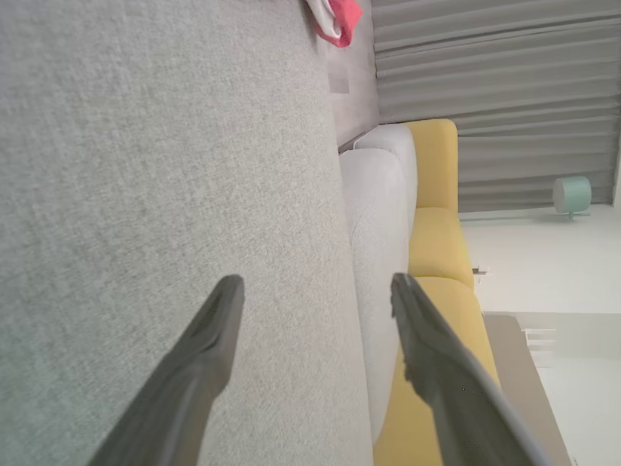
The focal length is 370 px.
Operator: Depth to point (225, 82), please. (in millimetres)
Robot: About 180 millimetres from the camera.
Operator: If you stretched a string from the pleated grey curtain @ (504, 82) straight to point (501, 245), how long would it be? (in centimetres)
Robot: About 153.9 centimetres apart.
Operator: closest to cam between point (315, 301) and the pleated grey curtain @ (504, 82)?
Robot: That's point (315, 301).
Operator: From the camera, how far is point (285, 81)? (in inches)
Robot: About 9.8 inches.
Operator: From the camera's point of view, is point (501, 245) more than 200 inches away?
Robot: no
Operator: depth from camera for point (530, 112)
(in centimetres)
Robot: Depth: 330.6 centimetres.
